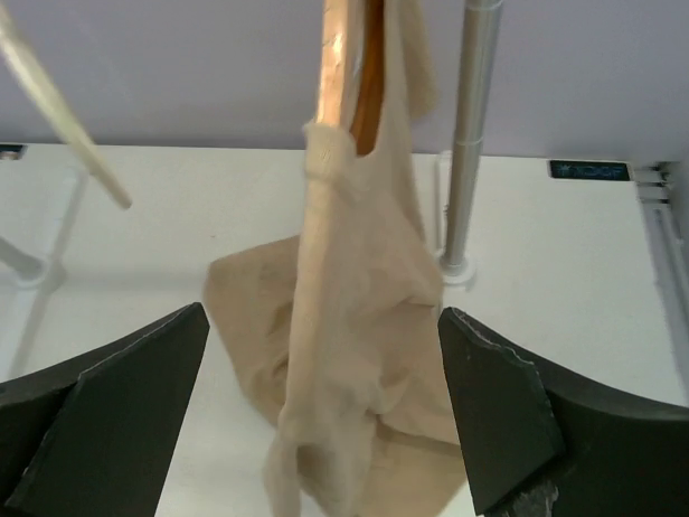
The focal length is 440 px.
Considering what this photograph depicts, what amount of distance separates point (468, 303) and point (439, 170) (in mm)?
209

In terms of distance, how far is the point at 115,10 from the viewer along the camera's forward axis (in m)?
0.540

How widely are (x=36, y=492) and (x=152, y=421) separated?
0.134 ft

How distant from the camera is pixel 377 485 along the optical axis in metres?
0.460

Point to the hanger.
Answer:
(346, 60)

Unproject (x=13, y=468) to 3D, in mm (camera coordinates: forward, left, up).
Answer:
(63, 49, -31)

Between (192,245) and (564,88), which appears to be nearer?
(564,88)

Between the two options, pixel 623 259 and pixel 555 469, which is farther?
pixel 623 259

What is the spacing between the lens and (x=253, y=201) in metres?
0.659

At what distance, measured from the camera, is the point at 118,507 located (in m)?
0.092

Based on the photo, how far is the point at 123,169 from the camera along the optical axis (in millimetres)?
716

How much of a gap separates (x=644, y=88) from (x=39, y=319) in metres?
0.847

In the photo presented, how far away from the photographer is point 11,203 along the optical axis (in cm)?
70.2

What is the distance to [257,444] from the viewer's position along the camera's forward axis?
49.2 cm

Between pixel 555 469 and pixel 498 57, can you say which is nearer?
pixel 555 469

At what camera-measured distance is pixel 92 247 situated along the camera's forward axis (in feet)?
2.120

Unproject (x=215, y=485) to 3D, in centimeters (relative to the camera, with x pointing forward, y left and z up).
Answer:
(47.5, 14.3, -25.1)

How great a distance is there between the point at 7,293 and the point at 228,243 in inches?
12.97
